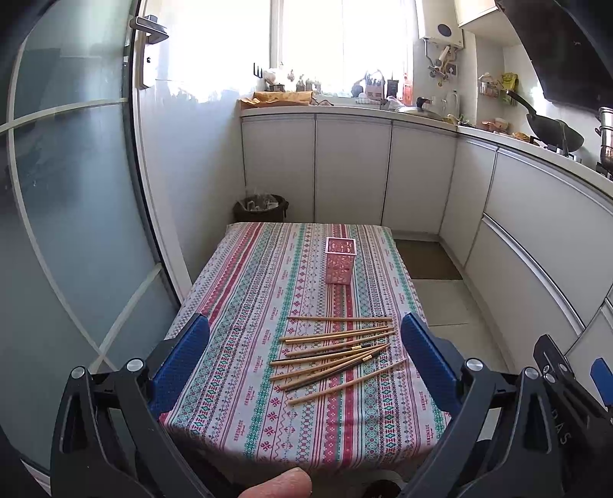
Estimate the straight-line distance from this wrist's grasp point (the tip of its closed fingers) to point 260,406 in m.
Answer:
0.315

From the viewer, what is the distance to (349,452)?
258mm

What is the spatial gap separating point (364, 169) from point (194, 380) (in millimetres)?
1194

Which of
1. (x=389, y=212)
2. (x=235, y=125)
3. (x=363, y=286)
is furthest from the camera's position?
(x=389, y=212)

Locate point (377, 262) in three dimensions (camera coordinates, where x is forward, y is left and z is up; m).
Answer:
(0.700, -0.217, -0.034)

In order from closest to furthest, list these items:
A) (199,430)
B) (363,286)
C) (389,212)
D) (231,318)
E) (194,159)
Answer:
1. (199,430)
2. (231,318)
3. (363,286)
4. (194,159)
5. (389,212)

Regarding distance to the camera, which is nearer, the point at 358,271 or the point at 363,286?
the point at 363,286

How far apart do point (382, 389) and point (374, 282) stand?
1.034 feet

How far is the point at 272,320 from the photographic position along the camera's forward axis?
0.510 meters

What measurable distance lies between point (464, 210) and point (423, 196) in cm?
27.6

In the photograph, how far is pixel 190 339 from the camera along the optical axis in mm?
89

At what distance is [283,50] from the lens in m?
1.351

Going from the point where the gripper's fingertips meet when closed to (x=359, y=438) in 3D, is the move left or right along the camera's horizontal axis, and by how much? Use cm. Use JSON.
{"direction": "right", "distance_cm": 8.3}

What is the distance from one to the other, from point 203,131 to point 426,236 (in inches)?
53.49

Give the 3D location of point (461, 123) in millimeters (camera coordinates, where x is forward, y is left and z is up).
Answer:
(1040, -929, 766)

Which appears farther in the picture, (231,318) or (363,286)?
(363,286)

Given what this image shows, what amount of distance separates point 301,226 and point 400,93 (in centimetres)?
139.4

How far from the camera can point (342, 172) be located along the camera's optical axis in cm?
121.4

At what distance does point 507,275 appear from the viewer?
26.49 inches

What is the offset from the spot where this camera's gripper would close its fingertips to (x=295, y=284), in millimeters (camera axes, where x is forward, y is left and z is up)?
(486, 29, -53)

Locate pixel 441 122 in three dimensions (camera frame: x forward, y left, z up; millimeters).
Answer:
(974, -717, 688)

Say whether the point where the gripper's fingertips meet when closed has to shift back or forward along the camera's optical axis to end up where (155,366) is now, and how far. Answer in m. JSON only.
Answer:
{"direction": "back", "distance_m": 0.064}

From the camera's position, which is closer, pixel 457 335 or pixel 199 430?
pixel 199 430

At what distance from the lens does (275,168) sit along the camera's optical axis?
123.3cm

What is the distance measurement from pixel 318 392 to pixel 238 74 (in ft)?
4.460

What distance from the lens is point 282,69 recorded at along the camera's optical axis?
1391mm

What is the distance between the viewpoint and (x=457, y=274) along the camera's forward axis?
112.3 centimetres
